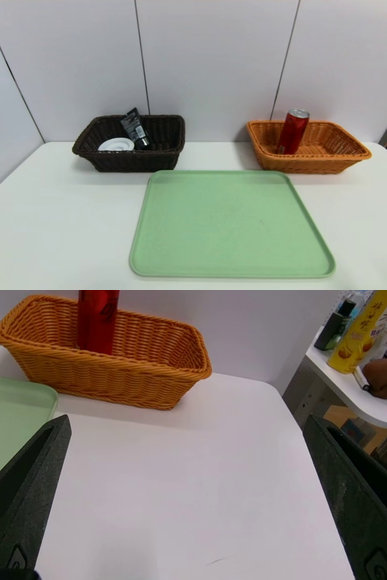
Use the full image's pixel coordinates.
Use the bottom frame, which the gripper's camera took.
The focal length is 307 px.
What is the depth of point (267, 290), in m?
0.523
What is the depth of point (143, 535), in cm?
30.6
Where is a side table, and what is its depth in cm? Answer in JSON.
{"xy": [374, 412], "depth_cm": 62.8}
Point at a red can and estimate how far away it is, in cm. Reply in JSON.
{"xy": [98, 310], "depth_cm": 42.2}
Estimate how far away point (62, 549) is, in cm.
27.7
